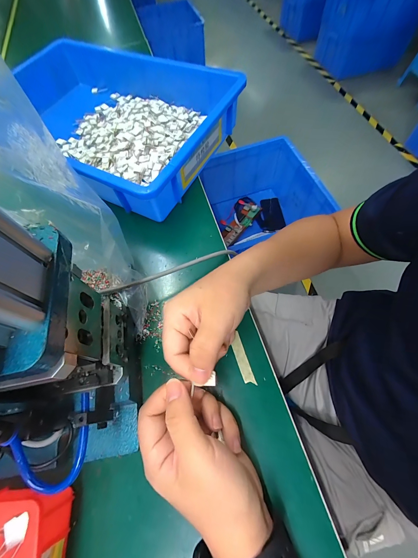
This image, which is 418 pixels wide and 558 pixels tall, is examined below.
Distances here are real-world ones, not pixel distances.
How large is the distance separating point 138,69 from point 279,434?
1.985 feet

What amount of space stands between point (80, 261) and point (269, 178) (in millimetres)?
865

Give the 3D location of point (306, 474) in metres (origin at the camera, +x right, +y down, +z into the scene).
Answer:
(0.093, 0.186, 0.228)

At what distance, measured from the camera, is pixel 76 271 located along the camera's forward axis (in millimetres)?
188

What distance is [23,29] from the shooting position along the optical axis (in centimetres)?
107.8

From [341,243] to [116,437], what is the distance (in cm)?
37.5

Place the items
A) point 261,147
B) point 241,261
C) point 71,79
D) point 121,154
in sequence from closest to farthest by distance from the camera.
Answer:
point 241,261 < point 121,154 < point 71,79 < point 261,147

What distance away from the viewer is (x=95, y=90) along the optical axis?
518 millimetres

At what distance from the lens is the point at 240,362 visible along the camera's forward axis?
0.905ft

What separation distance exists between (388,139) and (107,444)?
2221 mm

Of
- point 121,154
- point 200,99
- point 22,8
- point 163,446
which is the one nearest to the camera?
point 163,446

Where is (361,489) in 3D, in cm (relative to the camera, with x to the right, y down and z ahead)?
(23.0, 31.7, 36.1)

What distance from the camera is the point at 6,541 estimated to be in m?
0.215

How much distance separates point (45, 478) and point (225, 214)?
0.977 meters

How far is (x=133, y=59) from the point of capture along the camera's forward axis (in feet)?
1.398

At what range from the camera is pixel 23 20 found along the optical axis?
3.459 ft

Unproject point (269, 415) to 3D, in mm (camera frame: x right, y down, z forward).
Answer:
(63, 143, 252)

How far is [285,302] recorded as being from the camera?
49.2 centimetres

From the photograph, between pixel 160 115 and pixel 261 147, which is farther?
pixel 261 147

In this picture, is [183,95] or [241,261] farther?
[183,95]

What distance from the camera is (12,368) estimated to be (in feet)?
0.385

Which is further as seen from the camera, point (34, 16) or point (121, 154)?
point (34, 16)

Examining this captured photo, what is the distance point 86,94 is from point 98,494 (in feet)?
2.325
